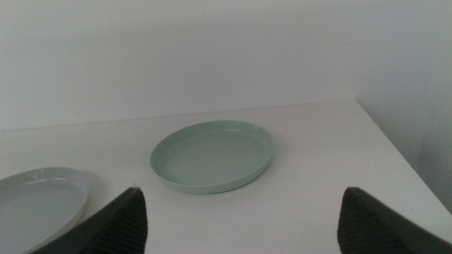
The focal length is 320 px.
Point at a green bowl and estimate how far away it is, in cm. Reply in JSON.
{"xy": [212, 155], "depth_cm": 48.9}
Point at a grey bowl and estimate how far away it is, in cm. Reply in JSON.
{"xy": [35, 197], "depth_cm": 44.4}
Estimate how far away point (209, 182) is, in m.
0.427
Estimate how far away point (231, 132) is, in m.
0.542
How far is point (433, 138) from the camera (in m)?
0.614
